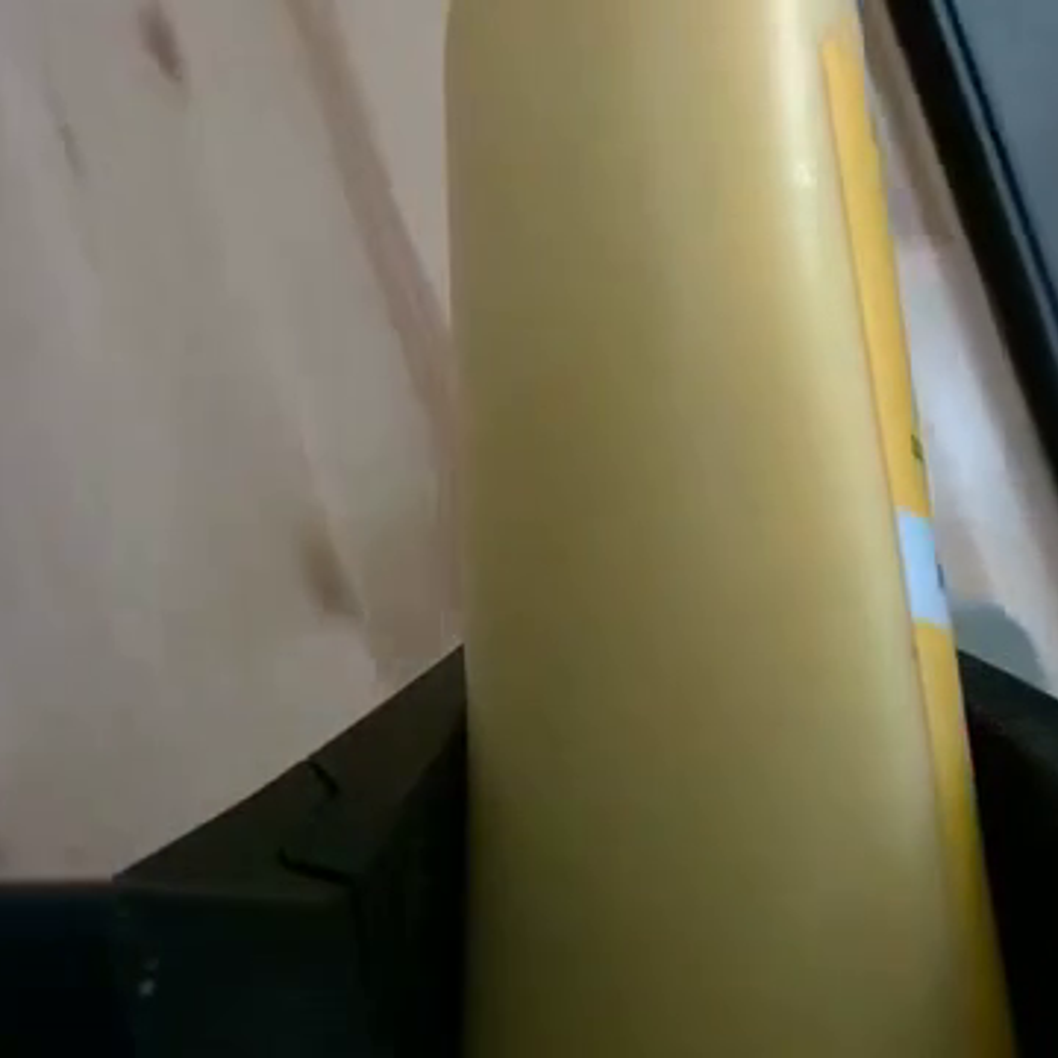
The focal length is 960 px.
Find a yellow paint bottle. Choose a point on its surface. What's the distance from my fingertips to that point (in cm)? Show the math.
Where the fingertips would meet: at (717, 684), depth ~ 10.9 cm
Yellow paint bottle: at (730, 909), depth ~ 6.8 cm
Forward = object depth - fingertip depth = 6.8 - 10.9 = -4.1 cm
Right of the fingertips ~ -0.3 cm
Down from the fingertips ~ 0.9 cm
Total distance = sqrt(forward**2 + right**2 + down**2) = sqrt((-4.1)**2 + (-0.3)**2 + 0.9**2) = 4.2 cm
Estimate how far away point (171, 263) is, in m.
0.23
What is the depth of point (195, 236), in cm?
23.8
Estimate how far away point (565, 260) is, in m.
0.08
